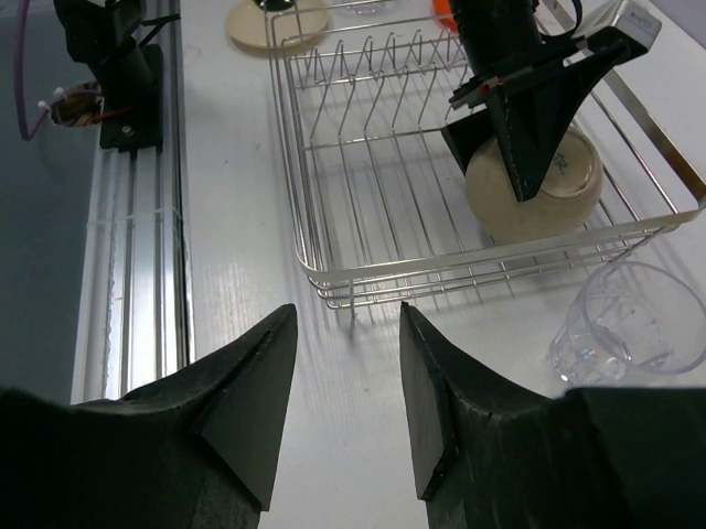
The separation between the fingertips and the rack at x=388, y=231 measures 30 centimetres.
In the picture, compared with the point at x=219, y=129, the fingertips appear lower.
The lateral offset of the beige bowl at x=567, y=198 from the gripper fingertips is 17 centimetres right.
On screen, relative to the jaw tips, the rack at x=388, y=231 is higher.
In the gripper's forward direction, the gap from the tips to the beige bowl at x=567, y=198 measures 19 centimetres.
